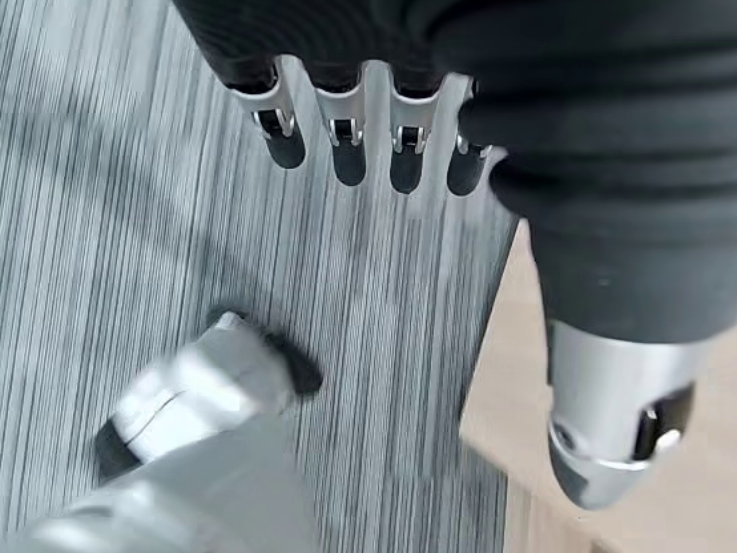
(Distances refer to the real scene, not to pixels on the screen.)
<question>Please compute the straight-line distance between pixel (374, 495) and pixel (280, 336).</question>
<answer>I'd say 274 mm.</answer>
<question>distance from camera to pixel (366, 379)?</question>
<answer>621 mm or so.</answer>
<question>need distance pixel (245, 227) to pixel (17, 110)</question>
<answer>That's roughly 315 mm.</answer>
<question>How far is pixel (131, 97) from where the picture was taken?</question>
<answer>Maybe 576 mm.</answer>
<question>Can you tell how far pixel (280, 336) is from the camera?</question>
<answer>Approximately 595 mm.</answer>
<question>Pixel (245, 227) — depth?</question>
<answer>It's about 595 mm away.</answer>
<question>Is pixel (17, 110) or is pixel (511, 32) the farther one from the camera?</question>
<answer>Pixel (17, 110) is further away.</answer>
